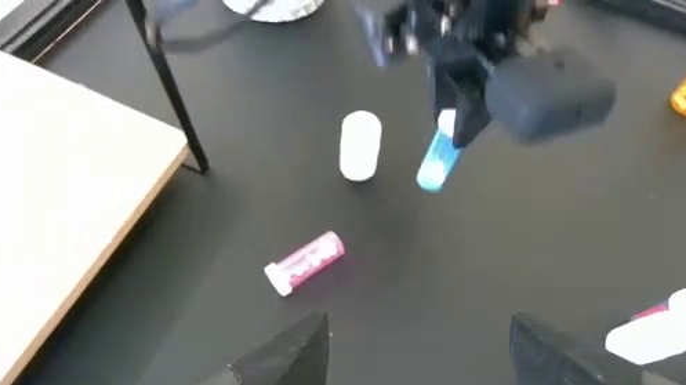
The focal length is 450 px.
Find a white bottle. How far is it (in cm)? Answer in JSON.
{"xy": [360, 144], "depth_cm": 36.8}
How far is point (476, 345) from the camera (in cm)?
36.7
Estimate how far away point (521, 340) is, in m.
0.099
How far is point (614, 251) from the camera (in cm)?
41.5
